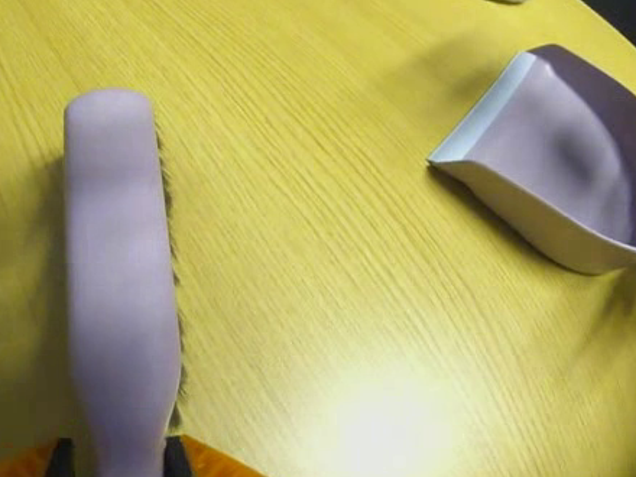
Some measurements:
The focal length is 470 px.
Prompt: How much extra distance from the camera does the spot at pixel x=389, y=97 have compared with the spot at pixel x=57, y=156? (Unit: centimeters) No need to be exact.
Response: 7 cm

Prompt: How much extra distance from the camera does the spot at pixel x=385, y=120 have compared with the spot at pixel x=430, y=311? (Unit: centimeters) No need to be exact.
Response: 4 cm

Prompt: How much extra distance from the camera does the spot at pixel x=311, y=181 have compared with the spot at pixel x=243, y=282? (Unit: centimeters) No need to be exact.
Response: 3 cm

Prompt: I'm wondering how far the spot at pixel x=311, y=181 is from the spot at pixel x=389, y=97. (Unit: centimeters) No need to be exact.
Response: 9 cm

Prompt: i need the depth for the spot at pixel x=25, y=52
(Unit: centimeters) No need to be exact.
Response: 22 cm

